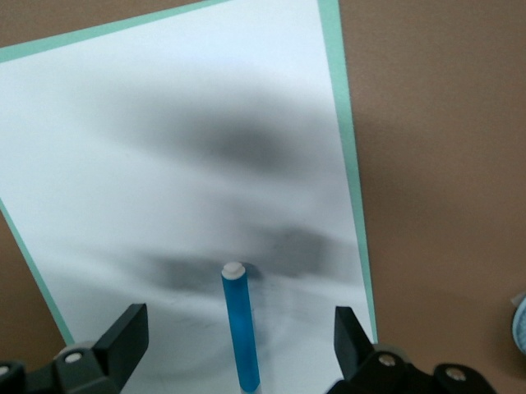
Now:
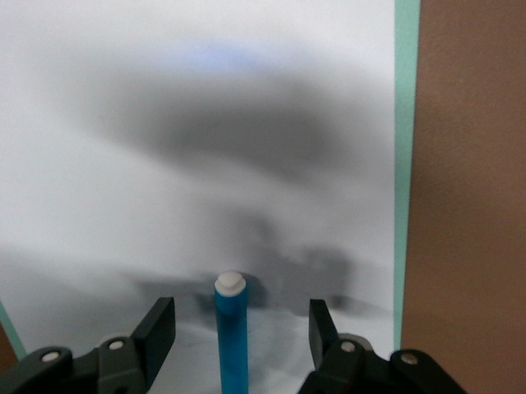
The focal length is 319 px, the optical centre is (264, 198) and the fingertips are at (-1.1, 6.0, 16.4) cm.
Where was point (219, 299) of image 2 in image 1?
[225, 281]
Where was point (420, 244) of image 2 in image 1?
[375, 225]
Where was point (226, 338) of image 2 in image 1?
[234, 315]
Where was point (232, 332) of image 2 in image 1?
[238, 309]
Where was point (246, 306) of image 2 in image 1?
[247, 286]
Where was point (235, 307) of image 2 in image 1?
[238, 286]
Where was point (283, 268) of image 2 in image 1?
[272, 250]
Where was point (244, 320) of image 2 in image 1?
[247, 296]
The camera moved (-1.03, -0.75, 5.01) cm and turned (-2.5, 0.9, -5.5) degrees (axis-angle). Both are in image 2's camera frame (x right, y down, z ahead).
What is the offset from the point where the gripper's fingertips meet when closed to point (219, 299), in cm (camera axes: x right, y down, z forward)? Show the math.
Match in image 1: (225, 281)
Lens distortion: small
Corrected for the turn = (225, 281) rotated by (2.5, -0.9, 5.5) degrees = (213, 262)
Shift in y = 262 − 299 = -37 px
Pixels from centre = 262 − 198 = 64 px
Depth = (focal length × move down − pixels from centre × move ahead) / shift = (319 × (-0.75) − 64 × 5.01) / (-37) = (-239.25 − 320.64) / (-37) = -559.89 / (-37) = 15.1 cm
Right of the camera = (x − centre x) × depth / focal length = (219 − 264) × 15.1 / 319 = -2.1 cm
Down from the camera = (y − centre y) × depth / focal length = (299 − 198) × 15.1 / 319 = 4.8 cm
From the fingertips = (right, down, depth) − fingertips = (-2.1, 4.8, 15.1) − (-1.1, 6.0, 16.4) = (-1.0, -1.2, -1.3) cm
Would closing now pinch that exact spot? maybe
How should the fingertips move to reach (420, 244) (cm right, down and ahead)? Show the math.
Match in image 1: (375, 225)
Lens distortion: small
Corrected for the turn = (375, 225) rotated by (2.5, -0.9, 5.5) degrees = (367, 221)
Shift in x = 367 − 420 = -53 px
Pixels from centre = 367 − 264 = 103 px
Depth = (focal length × move right − pixels from centre × move ahead) / shift = (319 × (-1.03) − 103 × 5.01) / (-53) = (-328.57 − 516.03) / (-53) = -844.6 / (-53) = 15.9 cm
Right of the camera = (x − centre x) × depth / focal length = (420 − 264) × 15.9 / 319 = 7.8 cm
Down from the camera = (y − centre y) × depth / focal length = (244 − 198) × 15.9 / 319 = 2.3 cm
From the fingertips = (right, down, depth) − fingertips = (7.8, 2.3, 15.9) − (-1.1, 6.0, 16.4) = (8.9, -3.7, -0.5) cm
Would closing now pinch that exact spot? no
